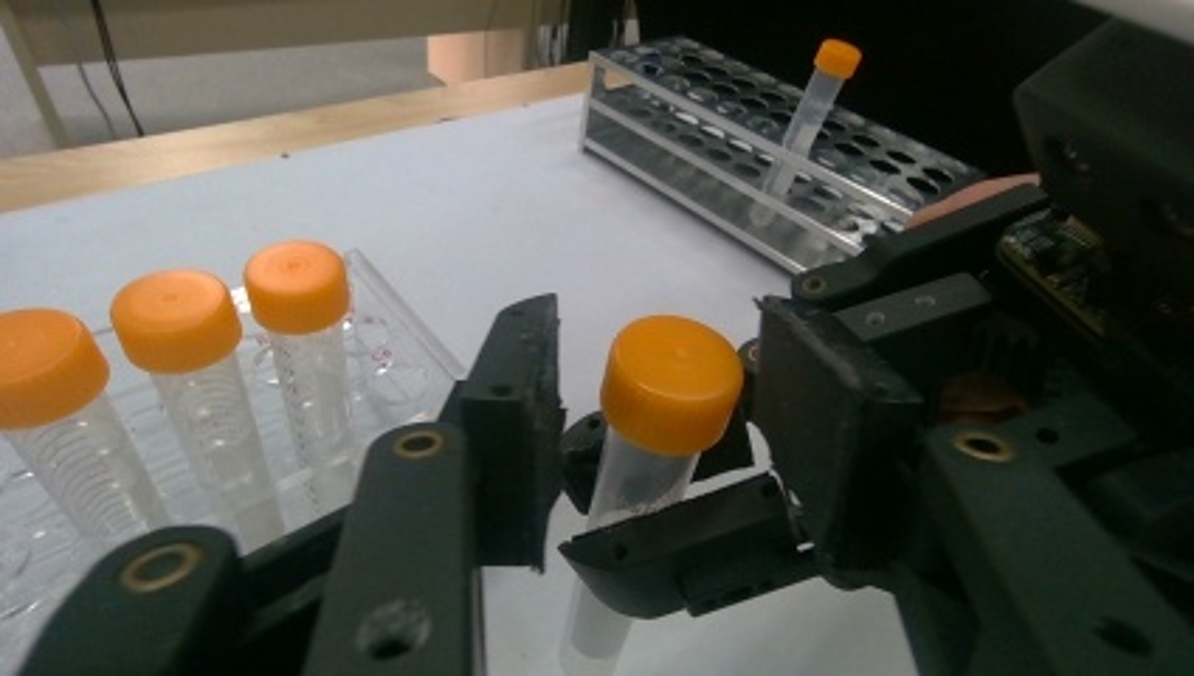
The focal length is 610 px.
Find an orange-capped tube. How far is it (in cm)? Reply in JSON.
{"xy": [63, 429], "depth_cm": 11.2}
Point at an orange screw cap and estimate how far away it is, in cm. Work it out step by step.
Position in the image: (176, 322)
Opposite edges: (159, 274), (192, 370)
Size in pixels = sqrt((192 - 159)^2 + (370 - 274)^2) = 102 px
Actual size: about 2.1 cm
Depth = focal length * actual size / size in pixels = 610 * 2.1 / 102 = 12.6 cm
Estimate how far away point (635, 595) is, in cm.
10.7
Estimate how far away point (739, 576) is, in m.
0.106
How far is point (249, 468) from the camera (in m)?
0.152
